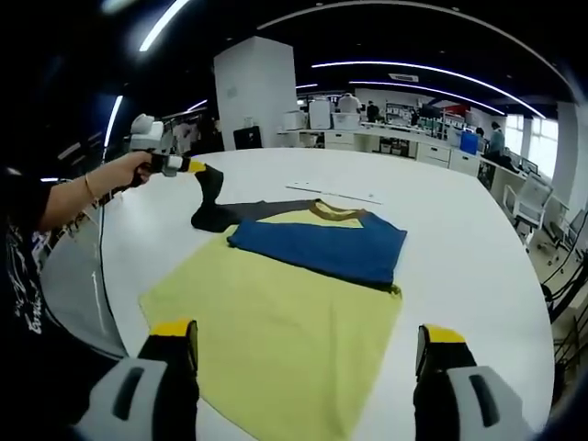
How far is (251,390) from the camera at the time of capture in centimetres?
14.5

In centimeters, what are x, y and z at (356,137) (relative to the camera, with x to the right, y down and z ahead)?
(64.3, -120.2, 211.5)

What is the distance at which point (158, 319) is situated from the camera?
8.30 inches

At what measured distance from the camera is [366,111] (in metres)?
4.65

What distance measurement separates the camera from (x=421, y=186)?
0.55 meters

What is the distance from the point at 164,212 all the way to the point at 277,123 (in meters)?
2.75

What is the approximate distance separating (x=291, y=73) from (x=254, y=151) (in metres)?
2.65

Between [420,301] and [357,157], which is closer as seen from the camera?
[420,301]

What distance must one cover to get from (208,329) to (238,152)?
4.384 ft

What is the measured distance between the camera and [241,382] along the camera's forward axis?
0.15m

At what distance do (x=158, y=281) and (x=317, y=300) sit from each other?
28.7 cm

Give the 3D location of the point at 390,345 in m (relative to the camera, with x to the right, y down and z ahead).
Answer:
(0.096, 0.125, 0.176)

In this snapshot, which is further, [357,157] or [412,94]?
[412,94]

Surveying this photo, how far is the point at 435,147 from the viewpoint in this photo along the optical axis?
63.83 inches

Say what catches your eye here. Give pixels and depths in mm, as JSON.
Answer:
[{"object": "yellow garment", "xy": [276, 322], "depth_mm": 218}, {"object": "thin white strip", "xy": [335, 194], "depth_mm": 513}, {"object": "white table", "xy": [459, 230], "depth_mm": 339}, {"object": "white pillar", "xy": [255, 92], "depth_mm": 2291}, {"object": "blue sleeve", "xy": [317, 248], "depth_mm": 322}]

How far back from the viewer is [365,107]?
4804mm

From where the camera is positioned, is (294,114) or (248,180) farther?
(294,114)

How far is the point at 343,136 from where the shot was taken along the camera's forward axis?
6.872 feet
